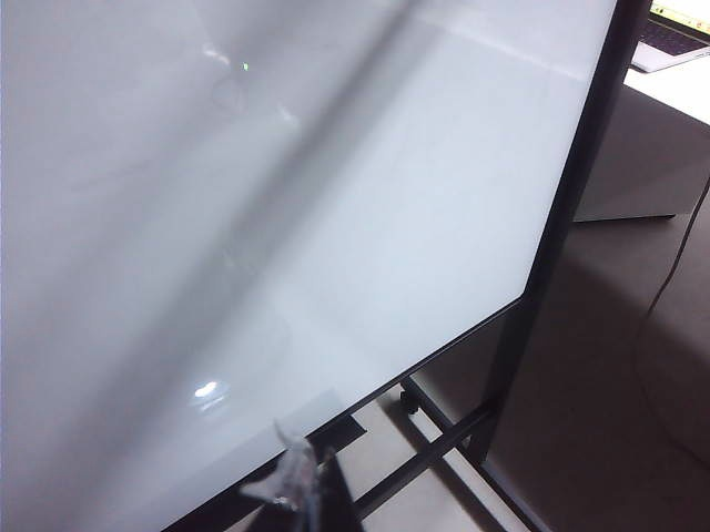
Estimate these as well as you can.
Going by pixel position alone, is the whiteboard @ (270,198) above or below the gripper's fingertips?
Above.
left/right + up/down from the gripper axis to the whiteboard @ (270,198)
Left 59 millimetres, down 48 millimetres.
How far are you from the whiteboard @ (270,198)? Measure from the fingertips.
Approx. 272 millimetres.
